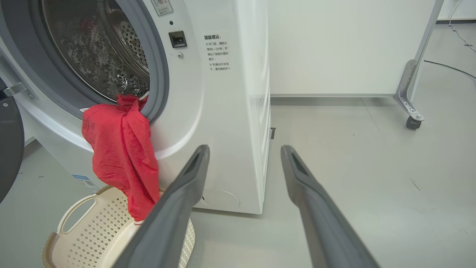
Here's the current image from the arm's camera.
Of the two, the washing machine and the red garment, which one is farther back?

red garment

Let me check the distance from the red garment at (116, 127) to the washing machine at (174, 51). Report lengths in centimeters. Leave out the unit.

17.8

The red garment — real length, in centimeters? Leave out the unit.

22.5

